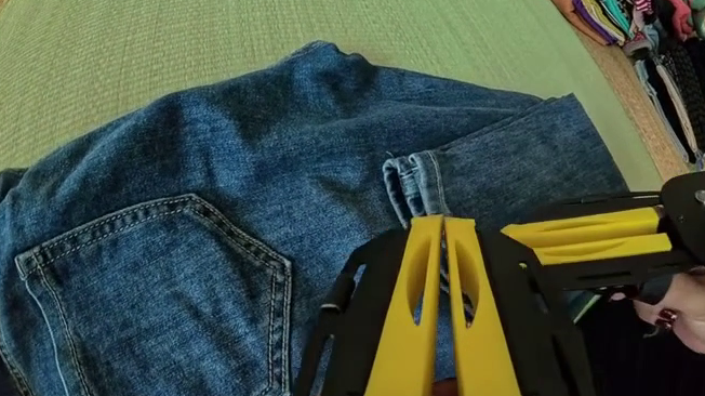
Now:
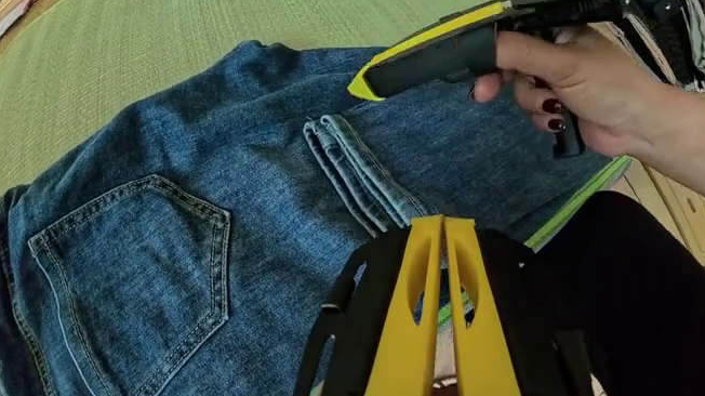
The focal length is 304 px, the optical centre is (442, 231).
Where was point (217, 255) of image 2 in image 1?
[278, 319]
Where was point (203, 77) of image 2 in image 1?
[268, 76]
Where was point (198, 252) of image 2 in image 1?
[253, 313]
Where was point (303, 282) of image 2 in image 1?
hidden
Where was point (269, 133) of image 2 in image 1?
[344, 166]
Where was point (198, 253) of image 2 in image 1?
[253, 314]
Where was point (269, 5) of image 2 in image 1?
[340, 1]
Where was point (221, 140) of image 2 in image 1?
[285, 166]
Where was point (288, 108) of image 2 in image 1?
[371, 139]
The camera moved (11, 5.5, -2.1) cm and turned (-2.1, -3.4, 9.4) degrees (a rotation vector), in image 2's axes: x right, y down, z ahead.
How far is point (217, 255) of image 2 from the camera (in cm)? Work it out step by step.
Match in image 1: (278, 319)
Lens distortion: too large to triangulate
Estimated depth ≈ 24.0 cm
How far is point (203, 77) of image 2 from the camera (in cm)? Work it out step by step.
Match in image 1: (268, 76)
Lens distortion: too large to triangulate
Estimated depth ≈ 26.9 cm
